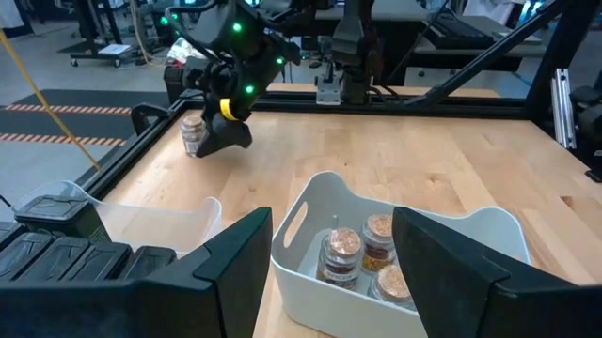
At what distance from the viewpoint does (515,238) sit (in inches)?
10.18

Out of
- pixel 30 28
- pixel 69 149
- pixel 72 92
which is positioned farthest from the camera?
pixel 30 28

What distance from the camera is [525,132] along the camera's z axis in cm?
57.6

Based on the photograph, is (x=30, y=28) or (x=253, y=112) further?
(x=30, y=28)

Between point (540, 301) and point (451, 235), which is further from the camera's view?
point (451, 235)

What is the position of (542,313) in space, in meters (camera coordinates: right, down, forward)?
(0.038, 0.022, 0.047)

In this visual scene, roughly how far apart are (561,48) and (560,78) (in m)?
0.053

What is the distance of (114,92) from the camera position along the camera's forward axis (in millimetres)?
3022

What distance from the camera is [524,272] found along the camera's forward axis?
0.201ft

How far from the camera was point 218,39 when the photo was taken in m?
0.364

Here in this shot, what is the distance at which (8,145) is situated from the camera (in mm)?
2183

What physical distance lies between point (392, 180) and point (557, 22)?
0.430m

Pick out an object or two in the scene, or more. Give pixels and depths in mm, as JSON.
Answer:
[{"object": "lone jar", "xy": [193, 133], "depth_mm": 486}]

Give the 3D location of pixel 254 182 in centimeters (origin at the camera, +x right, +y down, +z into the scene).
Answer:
(-7.2, 1.6, 44.6)

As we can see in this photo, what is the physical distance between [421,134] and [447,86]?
4.69 inches

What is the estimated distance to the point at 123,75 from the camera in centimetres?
346.1

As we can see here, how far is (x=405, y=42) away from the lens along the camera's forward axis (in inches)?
31.60

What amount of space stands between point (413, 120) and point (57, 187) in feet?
1.893
